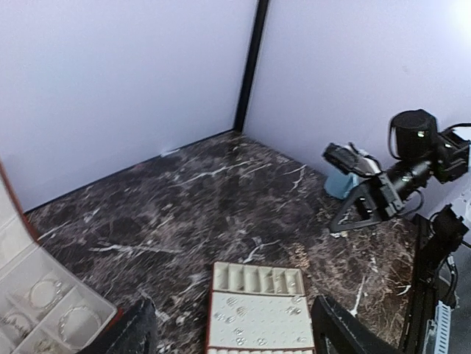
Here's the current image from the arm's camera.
If this photo were cropped to just its right half, would most of the marble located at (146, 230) survive the crop?
Answer: no
Is the marble closest to the left or right edge of the photo?
Answer: left
